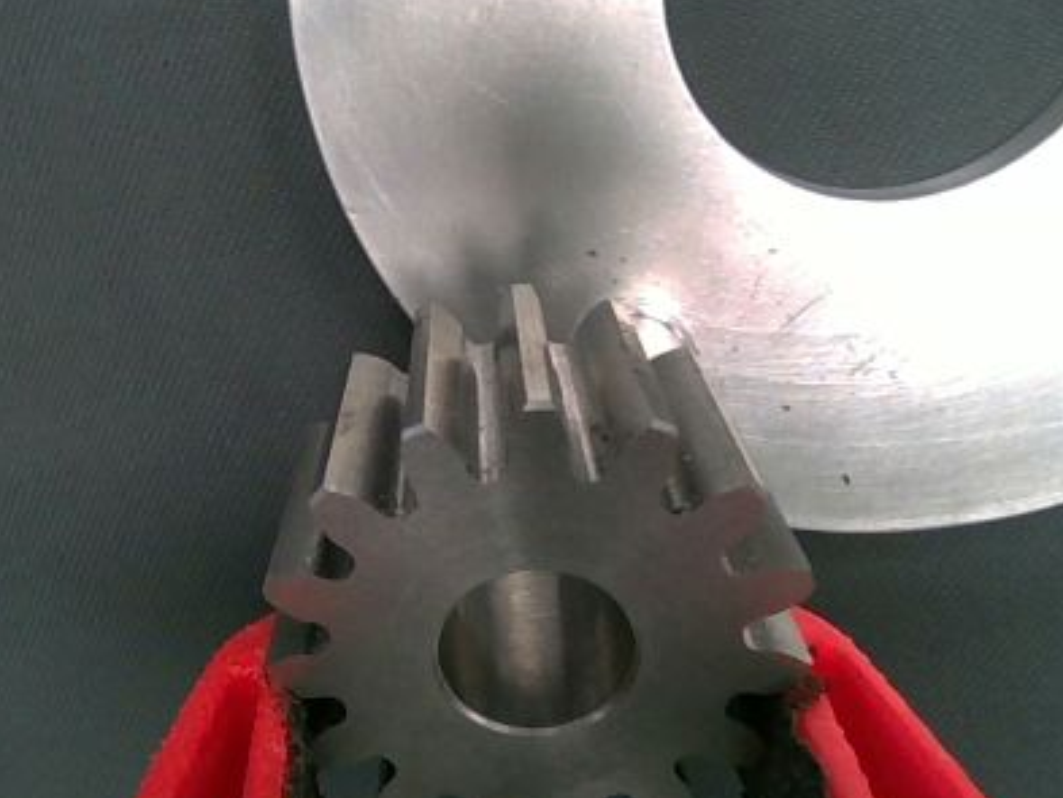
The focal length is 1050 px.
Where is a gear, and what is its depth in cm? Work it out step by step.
Pixel: (539, 566)
Edge pixels: (312, 698), (745, 459)
Apparent span = sqrt((745 - 312)^2 + (698 - 459)^2) = 495 px
Real span: about 3.8 cm
Depth = focal length * real span / apparent span = 1050 * 3.8 / 495 = 8.1 cm
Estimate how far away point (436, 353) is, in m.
0.087
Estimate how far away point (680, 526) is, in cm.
7.4
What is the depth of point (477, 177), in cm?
12.6
